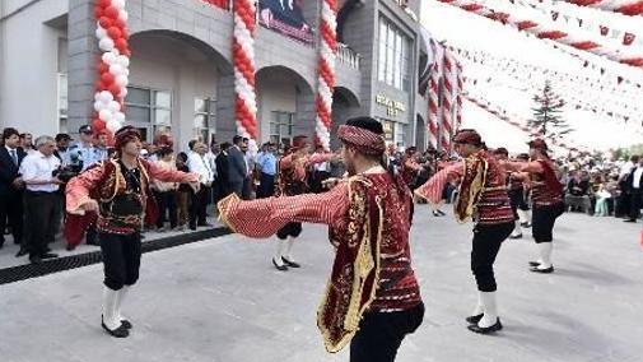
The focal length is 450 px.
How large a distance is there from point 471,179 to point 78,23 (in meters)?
8.58

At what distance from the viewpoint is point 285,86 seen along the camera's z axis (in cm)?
1810

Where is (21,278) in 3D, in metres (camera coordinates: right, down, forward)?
(-3.80, 1.23, 5.45)

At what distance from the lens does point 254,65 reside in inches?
506

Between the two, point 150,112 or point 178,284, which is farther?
point 150,112

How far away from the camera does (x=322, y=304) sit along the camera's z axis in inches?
92.6

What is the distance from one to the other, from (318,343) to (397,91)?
20697mm

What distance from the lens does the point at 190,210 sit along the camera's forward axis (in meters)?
9.36

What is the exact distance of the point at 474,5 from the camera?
1452cm

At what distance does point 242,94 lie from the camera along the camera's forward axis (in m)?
12.3

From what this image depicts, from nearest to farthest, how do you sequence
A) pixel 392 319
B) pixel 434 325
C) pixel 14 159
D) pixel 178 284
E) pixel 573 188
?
pixel 392 319 < pixel 434 325 < pixel 178 284 < pixel 14 159 < pixel 573 188

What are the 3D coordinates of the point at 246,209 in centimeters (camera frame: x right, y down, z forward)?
(-35, 13, 204)

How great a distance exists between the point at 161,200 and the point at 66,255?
259 cm

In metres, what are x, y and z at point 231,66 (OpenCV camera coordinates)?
(-2.57, -3.23, 12.37)

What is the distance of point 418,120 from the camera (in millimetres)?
28532

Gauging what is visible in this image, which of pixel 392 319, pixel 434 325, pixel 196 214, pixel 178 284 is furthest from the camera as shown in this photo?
pixel 196 214

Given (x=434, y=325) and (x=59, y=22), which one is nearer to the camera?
(x=434, y=325)

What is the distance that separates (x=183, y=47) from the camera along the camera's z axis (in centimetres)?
1348

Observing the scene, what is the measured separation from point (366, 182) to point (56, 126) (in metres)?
11.3

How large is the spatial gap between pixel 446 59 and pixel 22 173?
30527 millimetres

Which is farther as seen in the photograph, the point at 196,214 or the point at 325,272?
the point at 196,214

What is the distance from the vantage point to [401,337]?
89.5 inches

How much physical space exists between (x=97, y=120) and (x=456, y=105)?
32709mm
